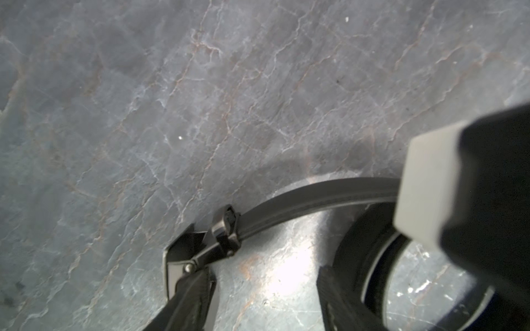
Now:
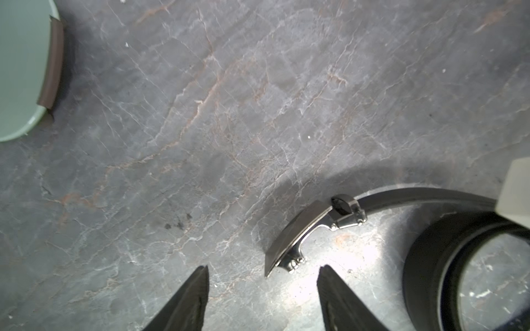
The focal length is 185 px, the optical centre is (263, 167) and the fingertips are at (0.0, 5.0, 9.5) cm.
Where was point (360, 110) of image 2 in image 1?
[245, 88]
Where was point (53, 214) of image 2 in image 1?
out of view
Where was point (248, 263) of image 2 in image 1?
[126, 327]
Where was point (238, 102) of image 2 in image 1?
[62, 103]
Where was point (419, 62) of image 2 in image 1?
[314, 11]
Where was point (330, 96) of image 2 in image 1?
[200, 75]
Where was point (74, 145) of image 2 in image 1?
out of view
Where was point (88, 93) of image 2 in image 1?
out of view
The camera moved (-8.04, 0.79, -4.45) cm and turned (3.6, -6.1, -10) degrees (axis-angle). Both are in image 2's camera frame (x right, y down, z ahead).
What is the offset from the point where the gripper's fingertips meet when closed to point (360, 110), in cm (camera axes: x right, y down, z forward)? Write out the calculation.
Match in image 1: (245, 88)
Lens distortion: small
With the camera's turn undone = (245, 88) rotated by (-3.6, 6.1, 10) degrees = (277, 101)
Parallax in x = 277 − 360 = -83 px
Pixels from centre = 277 − 263 = 14 px
Depth = (focal length × move right − pixels from centre × move ahead) ÷ parallax = (185 × (-8.04) − 14 × (-4.45)) ÷ (-83) = (-1487.4 − (-62.3)) ÷ (-83) = -1425.1 ÷ (-83) = 17.2 cm
Right of the camera ≈ 9.0 cm
Down from the camera ≈ -5.0 cm
Offset = (right, down, depth) − fingertips = (9.0, -5.0, 17.2) − (0.0, 5.0, 9.5) = (9.0, -10.0, 7.7) cm
Would the fingertips close on that exact spot? no
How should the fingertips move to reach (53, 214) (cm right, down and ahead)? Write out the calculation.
Match in image 1: out of view, so can't triangulate
Estimated depth ≈ 17.4 cm
Right of the camera ≈ -19.8 cm
Down from the camera ≈ 4.1 cm
Offset = (right, down, depth) − fingertips = (-19.8, 4.1, 17.4) − (0.0, 5.0, 9.5) = (-19.8, -0.9, 7.9) cm
Would the fingertips close on that exact spot? no
